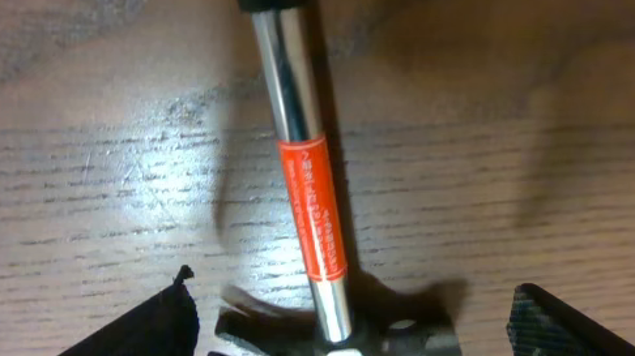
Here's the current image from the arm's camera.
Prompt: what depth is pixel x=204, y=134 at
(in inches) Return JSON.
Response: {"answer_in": 3.7}

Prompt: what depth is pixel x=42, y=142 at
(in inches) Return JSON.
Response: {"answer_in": 3.8}

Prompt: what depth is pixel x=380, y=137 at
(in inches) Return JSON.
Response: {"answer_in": 3.6}

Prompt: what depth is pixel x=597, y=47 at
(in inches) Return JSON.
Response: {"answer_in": 3.1}

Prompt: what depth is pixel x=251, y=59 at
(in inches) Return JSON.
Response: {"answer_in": 3.3}

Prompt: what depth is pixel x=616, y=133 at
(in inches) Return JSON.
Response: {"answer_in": 3.5}

